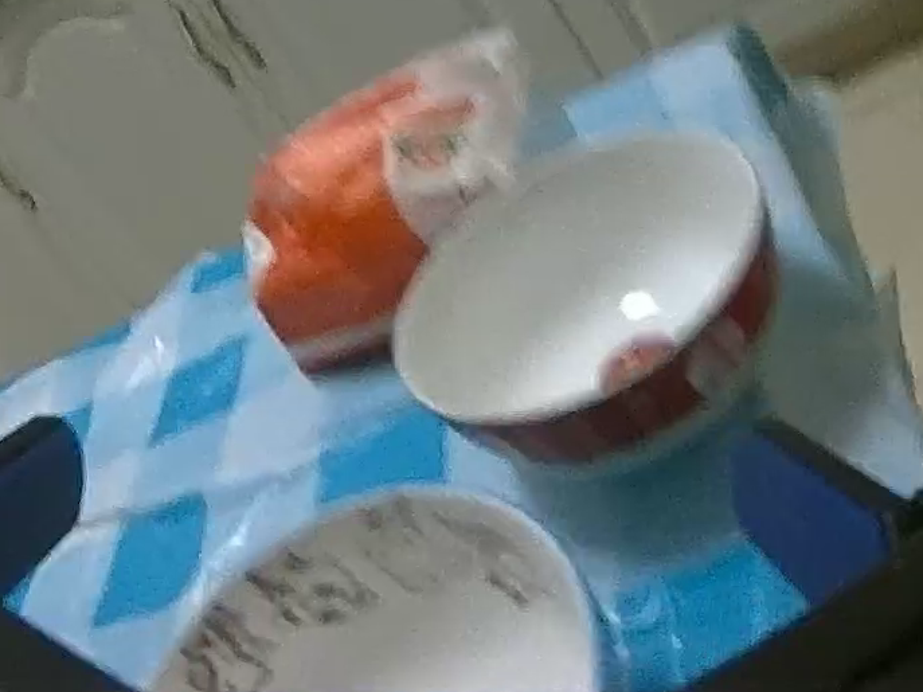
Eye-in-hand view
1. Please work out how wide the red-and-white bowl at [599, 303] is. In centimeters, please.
10.1 cm
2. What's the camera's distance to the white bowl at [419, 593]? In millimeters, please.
223 mm
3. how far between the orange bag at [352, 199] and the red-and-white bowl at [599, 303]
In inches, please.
3.8 in
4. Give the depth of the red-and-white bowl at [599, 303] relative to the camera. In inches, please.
11.7 in
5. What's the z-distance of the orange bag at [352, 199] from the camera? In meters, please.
0.346 m
